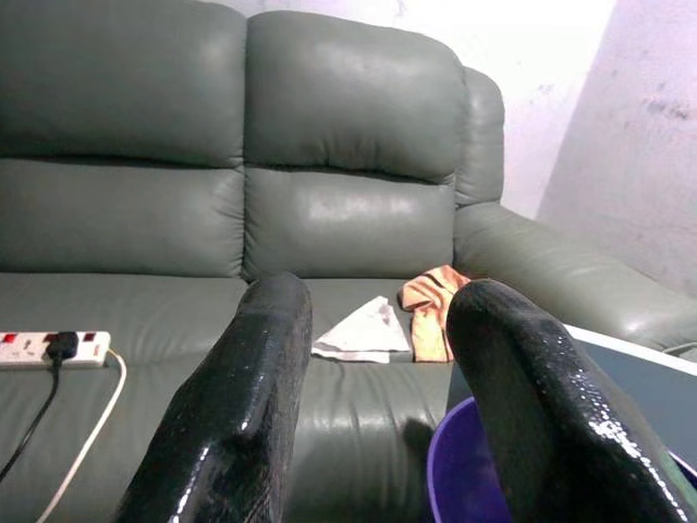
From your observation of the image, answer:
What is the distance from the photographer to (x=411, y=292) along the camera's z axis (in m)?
0.920

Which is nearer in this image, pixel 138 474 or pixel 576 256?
pixel 138 474

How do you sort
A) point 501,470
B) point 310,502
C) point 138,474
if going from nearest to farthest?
point 138,474
point 501,470
point 310,502

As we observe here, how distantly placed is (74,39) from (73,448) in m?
0.755

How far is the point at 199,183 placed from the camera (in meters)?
0.953

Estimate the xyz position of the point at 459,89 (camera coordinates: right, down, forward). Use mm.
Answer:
(262, -424, 1106)

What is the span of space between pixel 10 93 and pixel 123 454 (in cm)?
73.7

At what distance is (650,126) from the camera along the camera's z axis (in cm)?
121.4

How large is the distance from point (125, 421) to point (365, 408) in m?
0.321

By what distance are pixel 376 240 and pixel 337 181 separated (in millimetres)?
165

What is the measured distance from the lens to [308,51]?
95.1 centimetres

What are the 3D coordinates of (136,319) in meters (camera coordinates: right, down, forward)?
(-0.377, 0.105, 0.760)

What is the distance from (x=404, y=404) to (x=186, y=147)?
2.230ft

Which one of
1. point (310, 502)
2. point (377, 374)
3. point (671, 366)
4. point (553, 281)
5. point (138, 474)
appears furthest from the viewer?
point (553, 281)

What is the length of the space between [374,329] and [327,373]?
0.538ft

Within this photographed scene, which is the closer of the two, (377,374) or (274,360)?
(274,360)

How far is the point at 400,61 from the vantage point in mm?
1020

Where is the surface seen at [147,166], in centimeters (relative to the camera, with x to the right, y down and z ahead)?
(-43.8, -19.6, 93.0)

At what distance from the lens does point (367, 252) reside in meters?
1.019

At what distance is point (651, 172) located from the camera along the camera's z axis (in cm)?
120.4

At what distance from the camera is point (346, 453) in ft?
1.968

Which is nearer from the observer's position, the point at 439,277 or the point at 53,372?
the point at 53,372

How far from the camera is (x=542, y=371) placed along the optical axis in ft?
0.210
